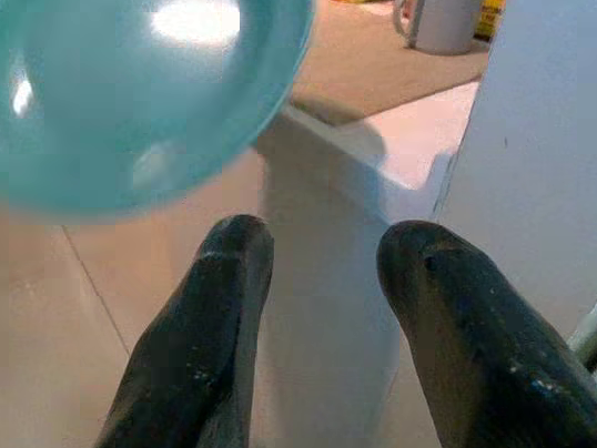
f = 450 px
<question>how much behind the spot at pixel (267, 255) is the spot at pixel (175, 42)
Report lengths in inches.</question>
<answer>4.7 in</answer>
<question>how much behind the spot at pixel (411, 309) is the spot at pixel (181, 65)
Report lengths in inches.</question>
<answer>5.2 in</answer>
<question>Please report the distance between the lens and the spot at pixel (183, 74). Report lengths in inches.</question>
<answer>8.6 in</answer>
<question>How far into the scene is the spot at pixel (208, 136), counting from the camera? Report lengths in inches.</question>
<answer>8.3 in</answer>
